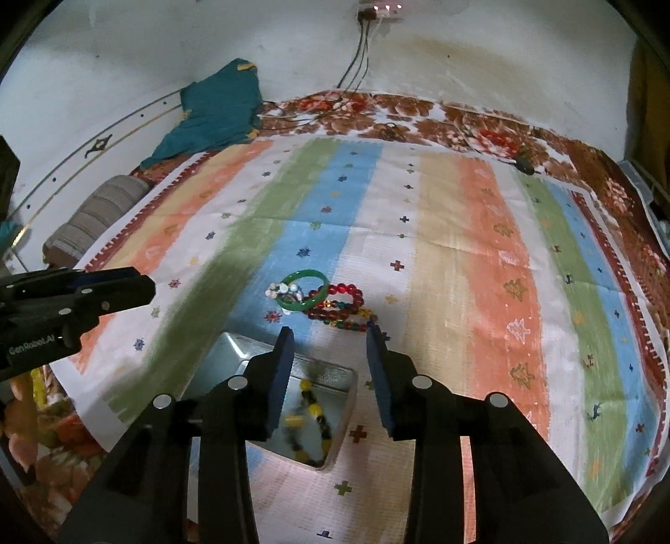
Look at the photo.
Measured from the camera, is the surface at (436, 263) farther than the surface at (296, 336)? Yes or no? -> yes
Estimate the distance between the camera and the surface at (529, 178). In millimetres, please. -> 531
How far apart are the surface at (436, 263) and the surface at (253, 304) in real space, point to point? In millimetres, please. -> 265
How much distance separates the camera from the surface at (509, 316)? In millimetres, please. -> 289
